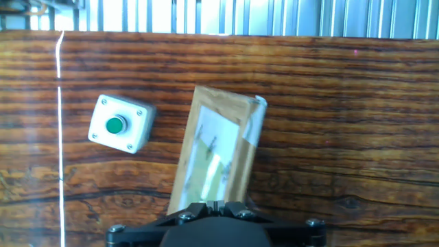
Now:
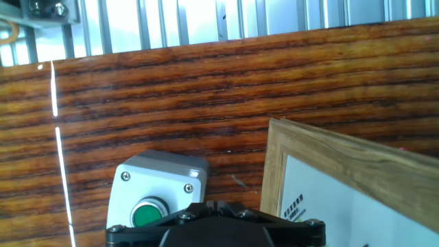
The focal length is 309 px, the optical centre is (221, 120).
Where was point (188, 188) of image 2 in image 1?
[139, 113]
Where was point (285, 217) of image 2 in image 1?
[194, 139]
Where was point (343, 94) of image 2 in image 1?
[241, 75]
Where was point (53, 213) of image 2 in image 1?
[52, 127]
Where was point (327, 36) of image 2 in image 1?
[235, 39]
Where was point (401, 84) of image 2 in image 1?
[274, 74]
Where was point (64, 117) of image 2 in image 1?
[66, 67]
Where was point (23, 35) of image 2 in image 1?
[48, 11]
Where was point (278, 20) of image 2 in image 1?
[208, 26]
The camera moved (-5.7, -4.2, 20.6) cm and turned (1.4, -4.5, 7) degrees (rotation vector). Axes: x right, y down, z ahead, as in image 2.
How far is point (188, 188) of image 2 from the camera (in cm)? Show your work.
Same point in image 1: (139, 113)
Lens distortion: small
Without the rotation = (139, 113) rotated by (-1.4, 4.5, -7) degrees = (165, 129)
Parallax in y = 129 - 188 = -59 px
Pixels from centre = 129 - 120 = 9 px
Depth = (focal length * move down - pixels from centre * move ahead) / parallax = (309 * (-4.2) - 9 * 20.6) / (-59) = (-1297.8 - 185.4) / (-59) = -1483.2 / (-59) = 25.1 cm
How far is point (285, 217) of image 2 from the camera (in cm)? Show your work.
Same point in image 1: (194, 139)
Lens distortion: small
Without the rotation = (194, 139) rotated by (-1.4, 4.5, -7) degrees = (221, 148)
Parallax in y = 148 - 217 = -69 px
Pixels from centre = 148 - 120 = 28 px
Depth = (focal length * move down - pixels from centre * move ahead) / parallax = (309 * (-4.2) - 28 * 20.6) / (-69) = (-1297.8 - 576.8) / (-69) = -1874.6 / (-69) = 27.2 cm
